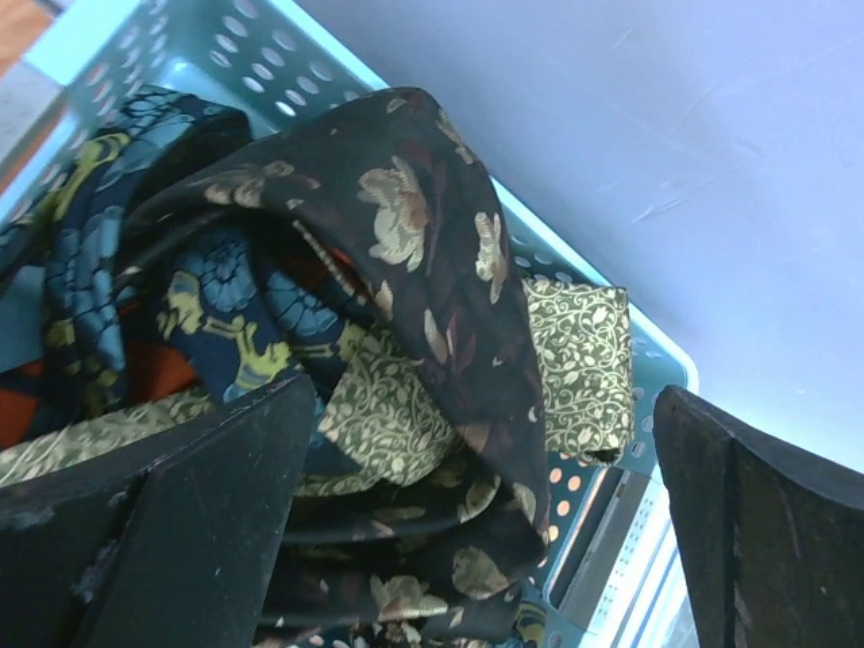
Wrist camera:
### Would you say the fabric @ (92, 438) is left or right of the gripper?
left

